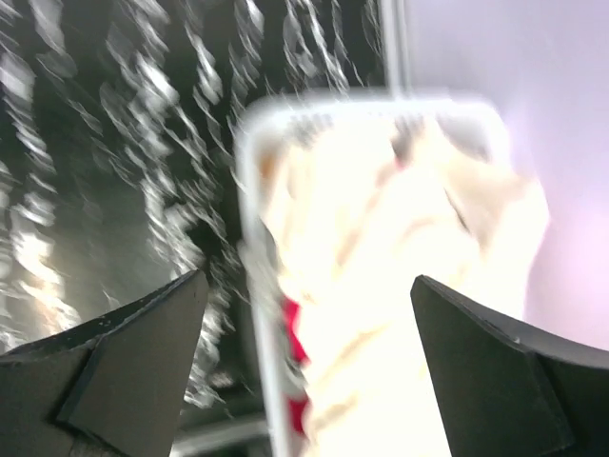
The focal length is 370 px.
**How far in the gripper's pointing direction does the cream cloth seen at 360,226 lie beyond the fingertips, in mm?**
About 111 millimetres.

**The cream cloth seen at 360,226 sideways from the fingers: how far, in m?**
Right 0.043 metres.

